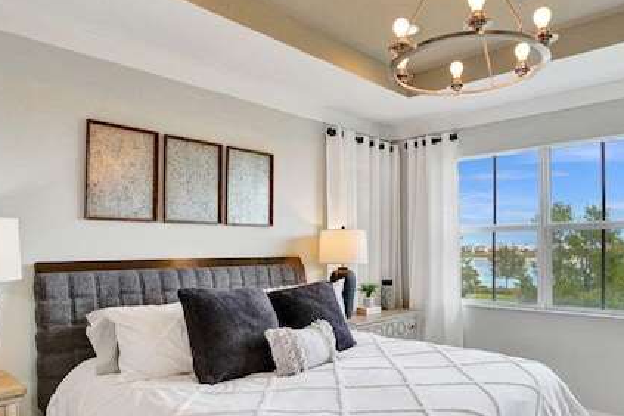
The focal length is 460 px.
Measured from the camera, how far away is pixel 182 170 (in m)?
3.13

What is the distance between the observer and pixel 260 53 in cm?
302

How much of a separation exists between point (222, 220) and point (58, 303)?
3.89 ft

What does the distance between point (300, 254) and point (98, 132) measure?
182cm

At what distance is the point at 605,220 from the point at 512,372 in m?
2.16

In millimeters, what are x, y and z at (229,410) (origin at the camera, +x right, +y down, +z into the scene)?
(-296, 734, 1627)

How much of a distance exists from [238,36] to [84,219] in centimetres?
139

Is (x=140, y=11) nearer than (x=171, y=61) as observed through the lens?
Yes

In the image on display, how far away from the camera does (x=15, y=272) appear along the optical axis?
2.06 meters

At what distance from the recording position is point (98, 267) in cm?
270

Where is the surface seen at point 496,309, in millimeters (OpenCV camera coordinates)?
(1666, 915, 4010)

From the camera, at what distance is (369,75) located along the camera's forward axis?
3511 mm

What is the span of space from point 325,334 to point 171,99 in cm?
184

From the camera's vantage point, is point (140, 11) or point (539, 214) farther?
point (539, 214)

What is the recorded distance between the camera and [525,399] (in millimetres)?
1814

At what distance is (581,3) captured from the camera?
2.75 meters

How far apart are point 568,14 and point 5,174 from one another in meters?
3.37

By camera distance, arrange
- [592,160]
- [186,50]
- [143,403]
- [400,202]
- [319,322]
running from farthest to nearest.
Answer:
[400,202], [592,160], [186,50], [319,322], [143,403]

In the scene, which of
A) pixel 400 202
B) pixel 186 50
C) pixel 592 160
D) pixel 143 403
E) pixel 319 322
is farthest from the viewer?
pixel 400 202

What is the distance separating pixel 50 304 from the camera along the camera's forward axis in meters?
2.44

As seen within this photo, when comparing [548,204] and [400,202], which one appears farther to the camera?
[400,202]

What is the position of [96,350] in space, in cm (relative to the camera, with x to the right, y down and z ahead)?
(-104, 70, 224)

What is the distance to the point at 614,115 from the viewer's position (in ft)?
11.4
